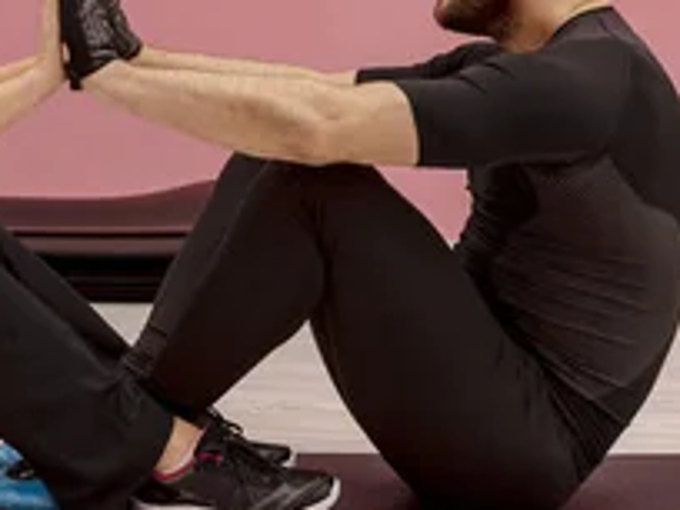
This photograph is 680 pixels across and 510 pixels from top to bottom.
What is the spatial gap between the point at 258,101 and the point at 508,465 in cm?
52

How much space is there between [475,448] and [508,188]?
0.30 m

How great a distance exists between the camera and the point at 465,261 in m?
2.87

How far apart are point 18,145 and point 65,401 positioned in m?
2.18

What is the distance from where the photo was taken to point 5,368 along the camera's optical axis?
2.64 metres

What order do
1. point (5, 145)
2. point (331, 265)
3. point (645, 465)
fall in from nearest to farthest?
point (331, 265) → point (645, 465) → point (5, 145)

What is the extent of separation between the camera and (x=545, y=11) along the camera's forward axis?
2811mm

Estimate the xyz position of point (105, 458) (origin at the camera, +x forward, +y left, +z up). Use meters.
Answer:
(2.74, 0.26, -0.23)

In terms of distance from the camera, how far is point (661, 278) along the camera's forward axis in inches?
110

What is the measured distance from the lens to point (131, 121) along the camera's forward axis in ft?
15.7

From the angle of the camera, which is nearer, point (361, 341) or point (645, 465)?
point (361, 341)

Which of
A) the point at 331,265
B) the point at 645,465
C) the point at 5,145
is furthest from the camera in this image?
the point at 5,145

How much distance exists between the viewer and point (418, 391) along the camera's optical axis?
8.81ft

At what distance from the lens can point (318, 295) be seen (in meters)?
2.65

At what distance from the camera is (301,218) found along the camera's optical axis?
8.61ft

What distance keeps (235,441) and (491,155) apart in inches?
19.6

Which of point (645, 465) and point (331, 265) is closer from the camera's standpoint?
point (331, 265)

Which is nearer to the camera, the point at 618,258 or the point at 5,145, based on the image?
the point at 618,258

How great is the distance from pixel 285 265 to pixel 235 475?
0.32 m

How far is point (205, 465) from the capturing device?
2.82 meters

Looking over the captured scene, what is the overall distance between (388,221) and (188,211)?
193cm

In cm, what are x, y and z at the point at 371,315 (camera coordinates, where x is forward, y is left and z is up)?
(264, -3, -6)

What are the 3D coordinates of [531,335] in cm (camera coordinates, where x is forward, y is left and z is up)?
(279, -22, -9)
